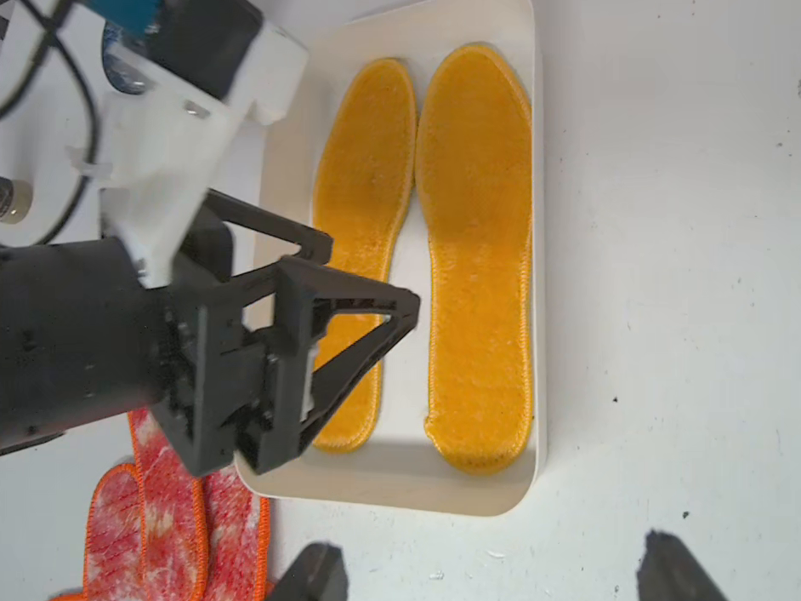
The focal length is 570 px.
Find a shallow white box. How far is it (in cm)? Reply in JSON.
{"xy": [395, 471], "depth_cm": 31.9}
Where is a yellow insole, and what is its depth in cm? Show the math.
Location: (474, 148)
Opposite edges: (472, 45), (478, 473)
Size in the image = √((478 - 472)² + (473 - 45)²) = 428 px
Actual size ≈ 23.5 cm
Depth = focal length × actual size / size in the image = 570 × 23.5 / 428 = 31.3 cm
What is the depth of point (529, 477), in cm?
28.8
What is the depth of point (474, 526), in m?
0.306
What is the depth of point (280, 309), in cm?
20.2
